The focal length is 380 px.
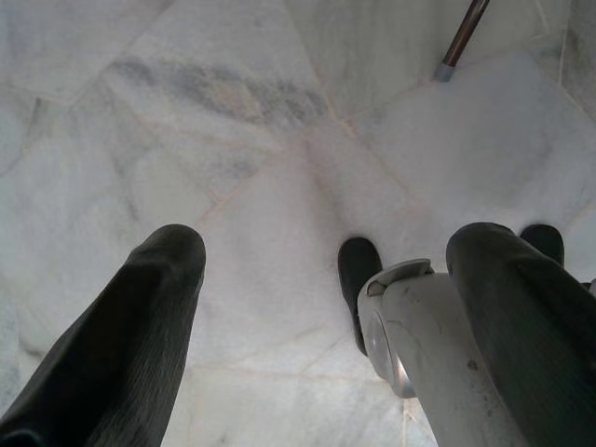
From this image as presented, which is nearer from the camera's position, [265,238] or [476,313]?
[476,313]

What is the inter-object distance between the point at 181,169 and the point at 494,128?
19.92 inches

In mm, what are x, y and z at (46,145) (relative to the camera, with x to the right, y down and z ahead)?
(-437, -130, 647)

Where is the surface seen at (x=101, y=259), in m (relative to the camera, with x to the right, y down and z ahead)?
(-0.340, 0.063, 0.645)

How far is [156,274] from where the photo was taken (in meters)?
0.075

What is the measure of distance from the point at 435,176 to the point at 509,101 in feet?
0.539

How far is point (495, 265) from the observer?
0.269ft

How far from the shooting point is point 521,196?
0.594m

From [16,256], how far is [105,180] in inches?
8.32

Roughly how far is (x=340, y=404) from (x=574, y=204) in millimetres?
484

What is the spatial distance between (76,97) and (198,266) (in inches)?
27.11

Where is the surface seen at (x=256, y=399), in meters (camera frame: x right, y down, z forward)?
(-0.075, 0.291, 0.625)

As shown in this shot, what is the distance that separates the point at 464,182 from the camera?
23.55 inches

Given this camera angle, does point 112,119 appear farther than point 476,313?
Yes

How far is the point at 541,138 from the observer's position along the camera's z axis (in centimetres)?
59.2

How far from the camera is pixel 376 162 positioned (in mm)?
606

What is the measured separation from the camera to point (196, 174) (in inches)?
24.71

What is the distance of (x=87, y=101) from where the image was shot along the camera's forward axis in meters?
0.640

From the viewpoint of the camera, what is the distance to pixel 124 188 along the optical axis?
63.9 cm

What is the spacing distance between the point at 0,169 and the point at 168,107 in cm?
31.6
